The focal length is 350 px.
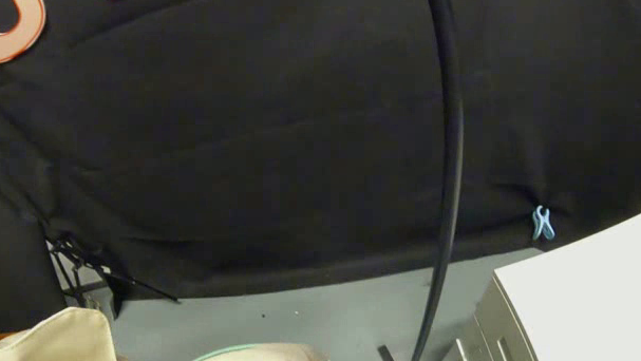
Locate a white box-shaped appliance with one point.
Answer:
[584,344]

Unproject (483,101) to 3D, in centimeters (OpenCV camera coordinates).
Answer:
(45.4, -25.4, 83.3)

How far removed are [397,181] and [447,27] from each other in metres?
0.752

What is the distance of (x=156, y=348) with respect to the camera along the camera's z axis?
0.897m

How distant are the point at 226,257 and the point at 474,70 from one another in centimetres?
98.4

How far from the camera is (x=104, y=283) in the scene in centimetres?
98.0

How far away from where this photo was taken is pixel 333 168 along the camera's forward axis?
898mm

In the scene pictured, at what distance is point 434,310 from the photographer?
45.1 centimetres

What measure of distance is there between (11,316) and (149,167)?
75.9 cm

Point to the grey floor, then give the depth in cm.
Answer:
[309, 317], 103.6 cm

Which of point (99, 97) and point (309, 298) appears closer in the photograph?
point (99, 97)

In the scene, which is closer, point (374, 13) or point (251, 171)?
point (374, 13)

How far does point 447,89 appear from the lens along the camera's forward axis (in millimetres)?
260

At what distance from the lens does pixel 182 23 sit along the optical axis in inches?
23.76

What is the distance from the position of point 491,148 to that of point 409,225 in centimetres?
39.5

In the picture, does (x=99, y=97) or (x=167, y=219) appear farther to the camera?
(x=167, y=219)

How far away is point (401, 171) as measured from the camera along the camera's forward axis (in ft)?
3.069

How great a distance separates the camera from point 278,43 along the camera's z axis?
673 mm

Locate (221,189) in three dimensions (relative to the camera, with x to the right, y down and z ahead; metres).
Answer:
(-0.268, 0.025, 0.887)
